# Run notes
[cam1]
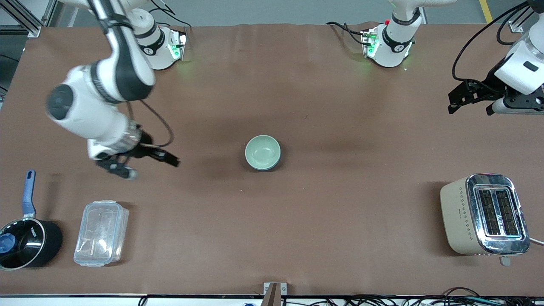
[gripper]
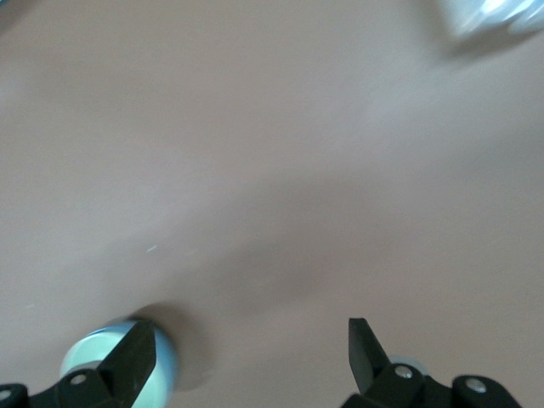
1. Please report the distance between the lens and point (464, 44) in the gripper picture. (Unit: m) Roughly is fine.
0.33 m
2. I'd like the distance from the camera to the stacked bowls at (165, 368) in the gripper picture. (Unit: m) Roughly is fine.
0.41 m
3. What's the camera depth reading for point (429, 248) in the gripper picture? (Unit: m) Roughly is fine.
0.37 m
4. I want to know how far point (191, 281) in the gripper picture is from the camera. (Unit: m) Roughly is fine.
0.44 m
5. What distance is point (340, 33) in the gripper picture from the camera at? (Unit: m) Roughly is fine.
0.35 m
